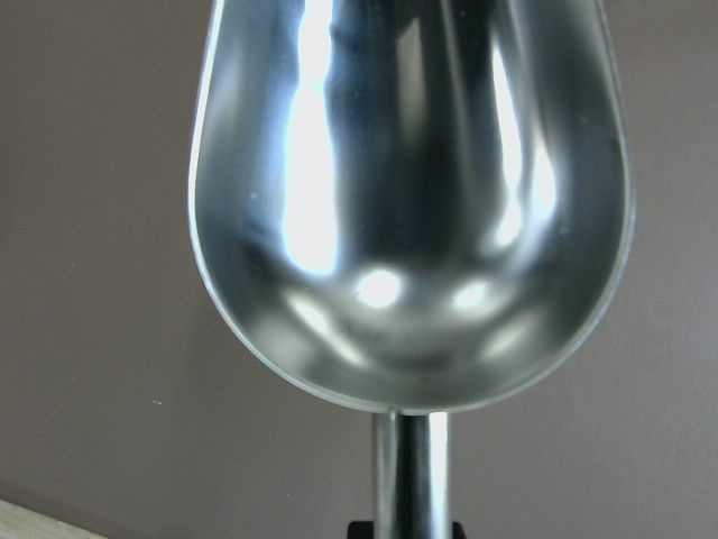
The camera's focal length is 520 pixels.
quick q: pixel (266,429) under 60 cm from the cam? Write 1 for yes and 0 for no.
1
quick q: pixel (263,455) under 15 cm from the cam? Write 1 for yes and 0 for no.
0
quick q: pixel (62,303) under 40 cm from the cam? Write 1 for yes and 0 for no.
1
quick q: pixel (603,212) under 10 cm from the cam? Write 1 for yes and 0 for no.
0
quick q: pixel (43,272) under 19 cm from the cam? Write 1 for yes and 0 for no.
0
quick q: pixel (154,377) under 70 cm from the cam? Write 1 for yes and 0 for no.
1
